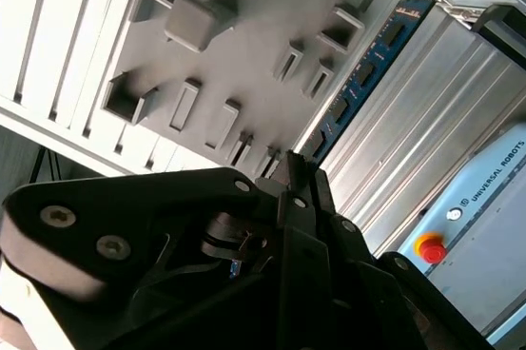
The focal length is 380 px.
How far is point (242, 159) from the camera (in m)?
0.423
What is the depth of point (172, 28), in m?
0.249
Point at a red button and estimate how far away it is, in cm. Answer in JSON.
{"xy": [433, 252], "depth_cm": 44.3}
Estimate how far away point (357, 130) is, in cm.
42.9
